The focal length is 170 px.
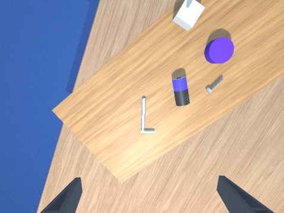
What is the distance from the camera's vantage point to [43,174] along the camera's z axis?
130.2 centimetres

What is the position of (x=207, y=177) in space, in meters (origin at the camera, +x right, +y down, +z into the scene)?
(0.150, 0.165, 0.385)

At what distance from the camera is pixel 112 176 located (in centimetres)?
38.0

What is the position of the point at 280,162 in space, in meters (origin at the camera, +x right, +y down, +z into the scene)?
(0.308, 0.128, 0.379)

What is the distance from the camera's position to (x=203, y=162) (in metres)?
0.38

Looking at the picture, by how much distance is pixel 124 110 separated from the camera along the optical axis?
0.34m

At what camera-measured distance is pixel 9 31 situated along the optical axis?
1.07m

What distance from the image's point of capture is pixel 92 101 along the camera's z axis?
0.34m

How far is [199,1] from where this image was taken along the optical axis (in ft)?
1.00

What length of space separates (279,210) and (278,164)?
0.436 feet

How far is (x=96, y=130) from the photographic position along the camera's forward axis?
354mm

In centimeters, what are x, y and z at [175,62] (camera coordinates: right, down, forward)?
(6.2, -8.0, 32.6)

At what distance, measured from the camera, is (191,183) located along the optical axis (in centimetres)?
38.8
